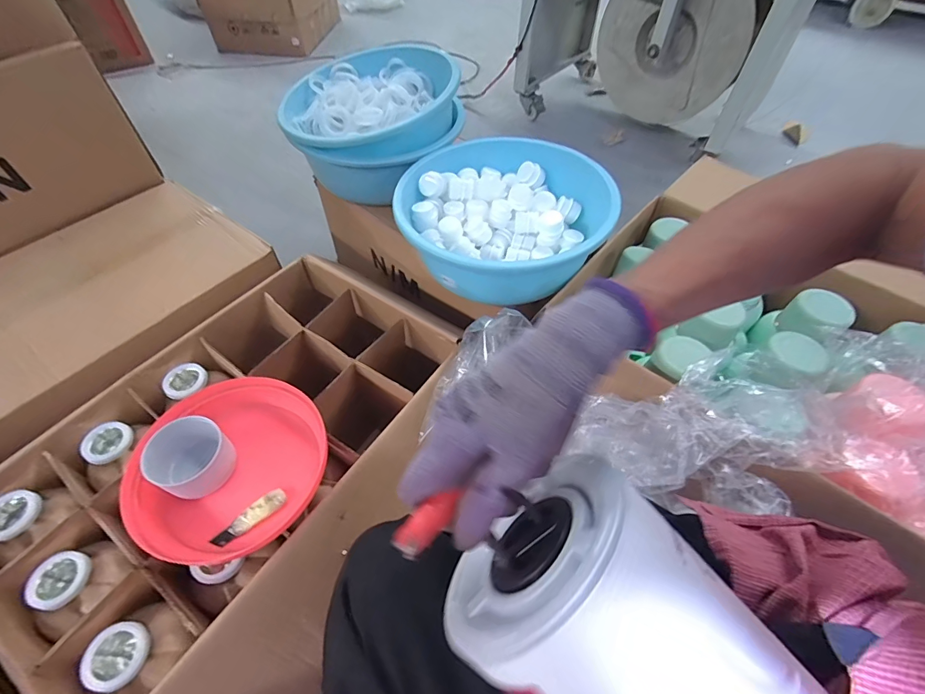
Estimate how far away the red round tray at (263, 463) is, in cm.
53.6
